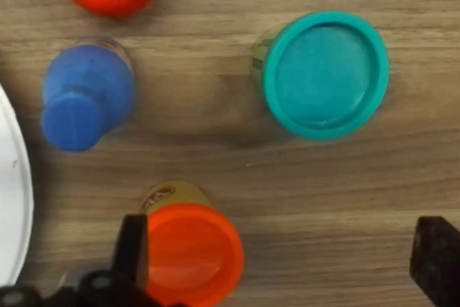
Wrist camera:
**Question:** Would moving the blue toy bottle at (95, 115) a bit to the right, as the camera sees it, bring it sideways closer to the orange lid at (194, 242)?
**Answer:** yes

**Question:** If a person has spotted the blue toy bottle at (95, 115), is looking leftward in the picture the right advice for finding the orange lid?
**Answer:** no

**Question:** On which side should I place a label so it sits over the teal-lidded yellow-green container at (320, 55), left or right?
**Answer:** right

